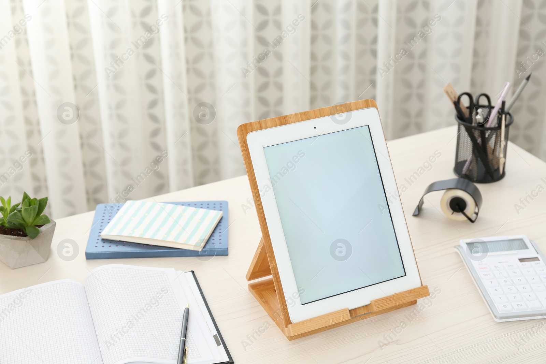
length the blue notebook seen at x=148, y=250 please
(in inches)
It measures roughly 7.6 in.
Find the depth of the striped notebook seen at x=162, y=224. (in inches)
It's 43.4 in away.
Longest visible extent of the striped notebook seen at x=162, y=224 in inches?
Somewhere around 6.0 in.
Quick check: the tablet seen at x=333, y=212 wider than 4.7 in? True or false?
true
Determine the physical width of the black pencil cup seen at x=481, y=151. (in inches)
Roughly 3.0 in.
With the gripper opened to 3 in, will the roll of tape seen at x=456, y=199 fit between the fingers? True or false?
true
Give the depth of the tablet seen at x=333, y=212 relative to the camera. (in inches)
38.5 in or so.
